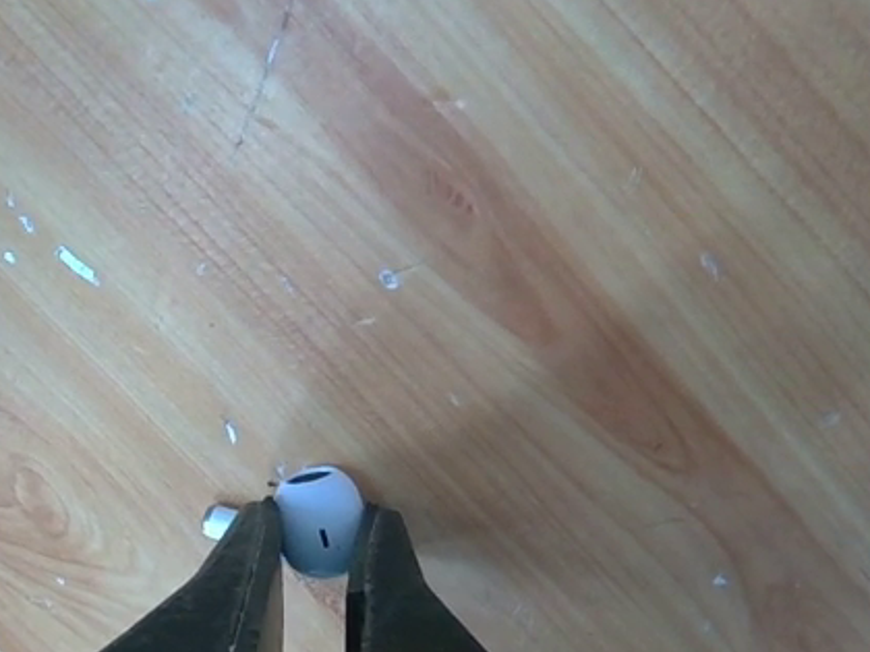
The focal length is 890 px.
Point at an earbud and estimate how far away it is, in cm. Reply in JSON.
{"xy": [320, 499], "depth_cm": 14.8}
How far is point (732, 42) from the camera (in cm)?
10.8
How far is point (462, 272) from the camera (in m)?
0.130
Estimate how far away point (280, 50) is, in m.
0.125
